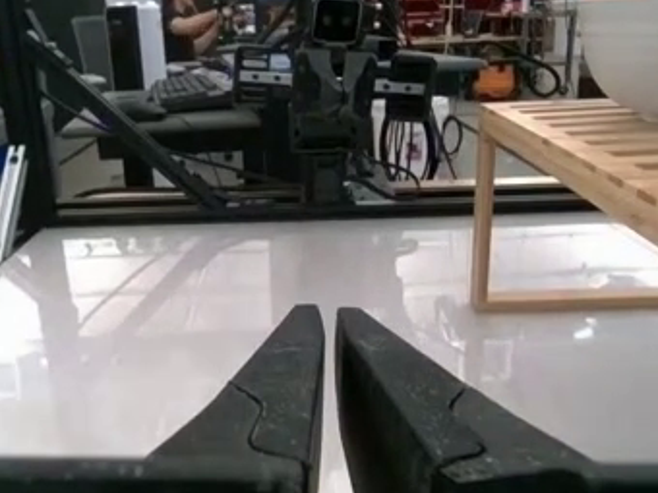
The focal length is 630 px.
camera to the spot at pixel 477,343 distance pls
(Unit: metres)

0.506 m

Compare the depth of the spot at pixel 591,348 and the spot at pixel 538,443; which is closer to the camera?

the spot at pixel 538,443

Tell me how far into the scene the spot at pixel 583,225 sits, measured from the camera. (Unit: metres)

0.779 m

